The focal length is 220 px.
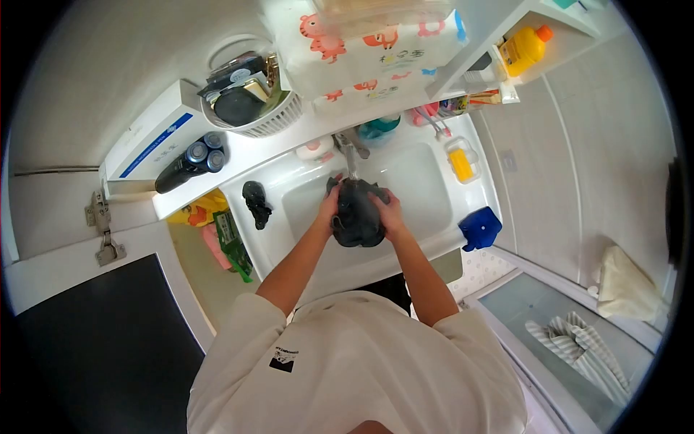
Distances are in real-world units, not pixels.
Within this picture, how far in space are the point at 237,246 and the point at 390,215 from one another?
1.790 feet

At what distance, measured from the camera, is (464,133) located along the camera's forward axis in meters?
0.594

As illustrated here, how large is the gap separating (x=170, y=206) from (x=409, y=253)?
490 millimetres

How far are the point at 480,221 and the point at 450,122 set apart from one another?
0.331 meters

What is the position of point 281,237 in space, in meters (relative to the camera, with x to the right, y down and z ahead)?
(-0.183, 0.078, 0.675)

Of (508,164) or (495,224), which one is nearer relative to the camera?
(508,164)

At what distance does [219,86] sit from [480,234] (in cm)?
73.5

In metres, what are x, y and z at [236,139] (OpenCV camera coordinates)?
(-0.150, -0.105, 0.287)

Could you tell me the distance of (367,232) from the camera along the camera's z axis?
52.3 cm

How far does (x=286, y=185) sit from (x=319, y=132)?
0.399m

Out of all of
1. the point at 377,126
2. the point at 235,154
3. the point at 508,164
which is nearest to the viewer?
the point at 235,154

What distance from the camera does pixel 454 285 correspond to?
148.6 centimetres

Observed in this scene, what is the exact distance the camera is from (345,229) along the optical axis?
20.82 inches

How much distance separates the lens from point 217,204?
0.648m

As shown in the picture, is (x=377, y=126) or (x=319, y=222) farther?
(x=319, y=222)

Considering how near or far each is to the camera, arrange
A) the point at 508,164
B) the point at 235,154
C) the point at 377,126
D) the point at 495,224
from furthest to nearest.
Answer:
the point at 495,224 > the point at 508,164 > the point at 377,126 > the point at 235,154

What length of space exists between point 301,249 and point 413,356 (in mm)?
334

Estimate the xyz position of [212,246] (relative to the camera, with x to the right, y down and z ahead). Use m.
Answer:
(-0.585, 0.155, 0.889)

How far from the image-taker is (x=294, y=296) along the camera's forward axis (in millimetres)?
441

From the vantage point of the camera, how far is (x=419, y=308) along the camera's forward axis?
429mm

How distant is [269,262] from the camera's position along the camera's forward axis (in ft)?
2.214

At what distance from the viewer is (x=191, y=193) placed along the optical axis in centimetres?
30.1

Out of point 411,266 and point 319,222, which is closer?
point 411,266
